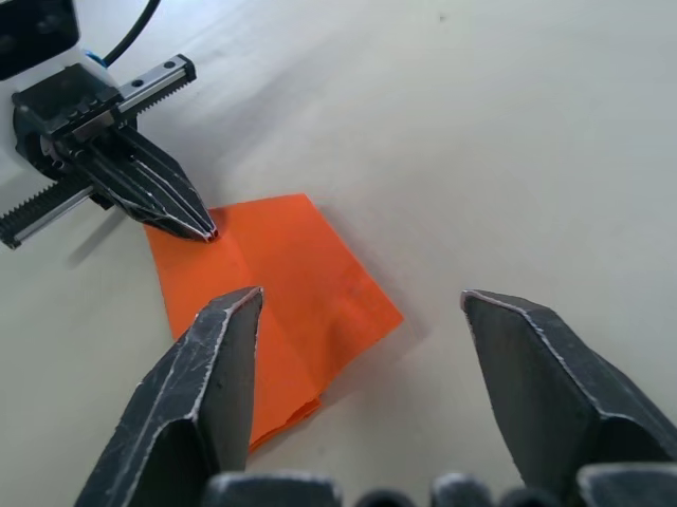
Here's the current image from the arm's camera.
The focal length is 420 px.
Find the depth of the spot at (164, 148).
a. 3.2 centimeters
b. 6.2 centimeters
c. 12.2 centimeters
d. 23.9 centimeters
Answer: d
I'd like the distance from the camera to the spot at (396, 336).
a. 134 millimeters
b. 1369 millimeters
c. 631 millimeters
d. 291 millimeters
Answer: a
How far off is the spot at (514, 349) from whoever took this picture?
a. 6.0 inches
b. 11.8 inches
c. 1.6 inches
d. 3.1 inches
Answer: d
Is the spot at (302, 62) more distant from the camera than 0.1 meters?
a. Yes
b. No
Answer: a
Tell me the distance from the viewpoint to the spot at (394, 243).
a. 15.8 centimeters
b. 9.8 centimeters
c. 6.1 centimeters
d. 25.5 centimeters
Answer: a
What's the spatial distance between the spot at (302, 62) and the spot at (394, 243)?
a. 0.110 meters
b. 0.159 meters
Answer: b
